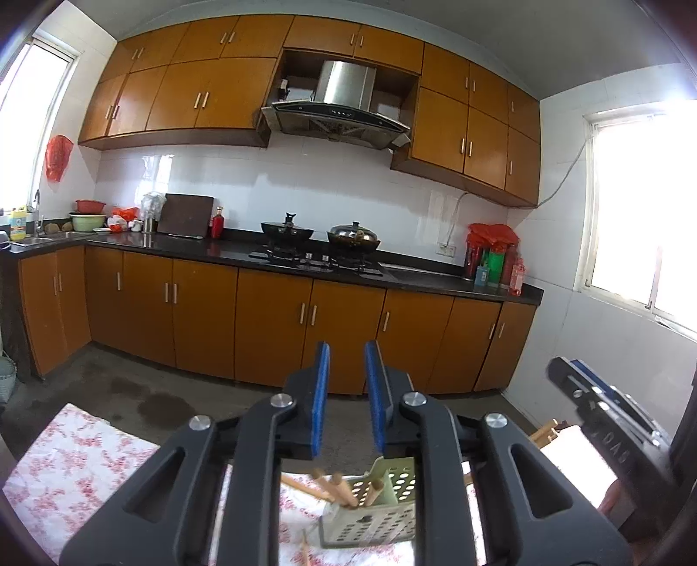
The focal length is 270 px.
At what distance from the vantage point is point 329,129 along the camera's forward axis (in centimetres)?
146.8

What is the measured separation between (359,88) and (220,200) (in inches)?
47.27

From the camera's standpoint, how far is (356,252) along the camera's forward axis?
5.089ft

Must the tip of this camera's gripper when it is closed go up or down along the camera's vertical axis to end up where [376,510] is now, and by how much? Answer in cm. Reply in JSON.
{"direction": "down", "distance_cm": 17.4}

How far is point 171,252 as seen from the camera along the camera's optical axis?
1.176 m

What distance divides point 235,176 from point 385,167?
3.528ft

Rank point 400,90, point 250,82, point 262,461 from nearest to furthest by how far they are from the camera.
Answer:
point 262,461 < point 250,82 < point 400,90

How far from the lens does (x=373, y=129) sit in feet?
4.458

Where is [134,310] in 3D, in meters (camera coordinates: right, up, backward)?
(-1.236, -0.151, -1.195)

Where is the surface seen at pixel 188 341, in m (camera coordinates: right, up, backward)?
(-0.886, -0.323, -1.286)

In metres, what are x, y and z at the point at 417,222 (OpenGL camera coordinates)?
(0.519, 0.459, -1.902)

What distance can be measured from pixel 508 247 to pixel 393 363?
4.117 feet

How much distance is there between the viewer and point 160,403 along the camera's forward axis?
41.07 inches

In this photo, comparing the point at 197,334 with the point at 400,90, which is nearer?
the point at 197,334

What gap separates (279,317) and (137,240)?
3.474 feet

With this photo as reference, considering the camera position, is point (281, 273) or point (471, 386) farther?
point (471, 386)

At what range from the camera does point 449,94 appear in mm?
1353

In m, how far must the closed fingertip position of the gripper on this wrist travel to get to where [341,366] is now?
1.373

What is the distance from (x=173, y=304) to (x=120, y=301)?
0.415m

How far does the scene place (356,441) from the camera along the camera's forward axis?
1.171 meters

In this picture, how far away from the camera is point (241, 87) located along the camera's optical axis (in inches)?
46.61

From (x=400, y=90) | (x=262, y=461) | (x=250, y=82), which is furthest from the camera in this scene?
(x=400, y=90)

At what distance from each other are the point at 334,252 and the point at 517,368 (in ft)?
5.179

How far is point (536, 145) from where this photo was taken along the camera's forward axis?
4.945 ft

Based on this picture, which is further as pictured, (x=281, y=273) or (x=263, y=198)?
(x=263, y=198)

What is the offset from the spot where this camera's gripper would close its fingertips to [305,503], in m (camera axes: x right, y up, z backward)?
(-0.059, -0.276, -0.151)

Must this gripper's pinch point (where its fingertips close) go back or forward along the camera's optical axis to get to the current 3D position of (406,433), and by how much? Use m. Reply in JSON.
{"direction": "back", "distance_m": 0.065}
